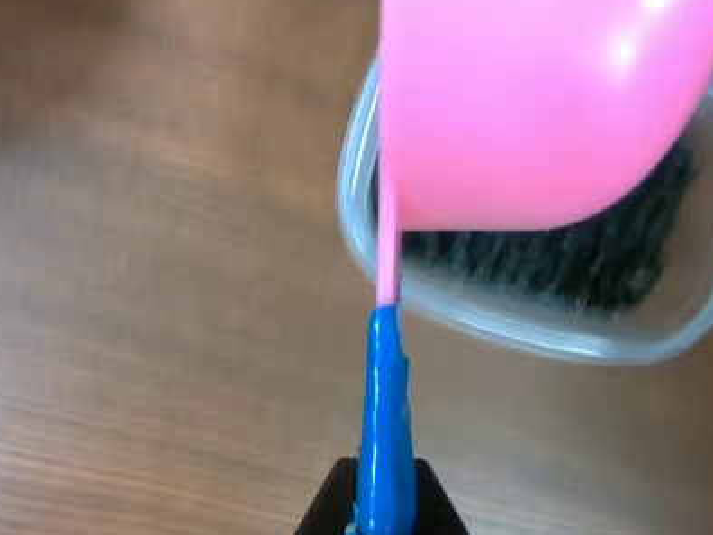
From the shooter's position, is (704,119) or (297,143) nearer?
(704,119)

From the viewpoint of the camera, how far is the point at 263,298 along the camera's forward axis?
0.907ft

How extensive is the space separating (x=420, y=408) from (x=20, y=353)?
18.7 cm

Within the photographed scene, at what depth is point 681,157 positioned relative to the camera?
0.24 m

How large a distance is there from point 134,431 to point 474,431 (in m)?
0.17

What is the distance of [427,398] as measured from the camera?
292mm

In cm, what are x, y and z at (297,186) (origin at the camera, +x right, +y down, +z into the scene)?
(-2.7, -3.7, 27.2)

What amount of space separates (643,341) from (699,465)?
0.14 metres

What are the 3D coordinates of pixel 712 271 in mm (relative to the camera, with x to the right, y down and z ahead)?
(143, 1, 226)

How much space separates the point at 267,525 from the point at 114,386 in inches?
3.95

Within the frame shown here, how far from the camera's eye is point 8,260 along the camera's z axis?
261mm

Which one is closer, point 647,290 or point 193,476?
point 647,290

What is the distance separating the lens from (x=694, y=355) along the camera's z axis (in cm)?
30.7

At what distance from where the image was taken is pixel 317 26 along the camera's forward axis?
0.27 m

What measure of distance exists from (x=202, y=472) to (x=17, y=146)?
16.8 centimetres

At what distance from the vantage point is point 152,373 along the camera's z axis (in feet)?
0.90

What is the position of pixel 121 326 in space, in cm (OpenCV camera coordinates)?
(-10.6, 2.7, 27.0)

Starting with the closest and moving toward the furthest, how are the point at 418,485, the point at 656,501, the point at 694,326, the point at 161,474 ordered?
the point at 418,485
the point at 694,326
the point at 161,474
the point at 656,501

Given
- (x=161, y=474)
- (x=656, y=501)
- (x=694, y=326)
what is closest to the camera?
(x=694, y=326)

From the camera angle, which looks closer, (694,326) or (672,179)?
(694,326)

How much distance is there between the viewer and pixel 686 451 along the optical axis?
1.028 feet

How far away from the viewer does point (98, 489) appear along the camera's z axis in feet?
0.91

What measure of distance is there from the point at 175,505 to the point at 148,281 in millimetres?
109
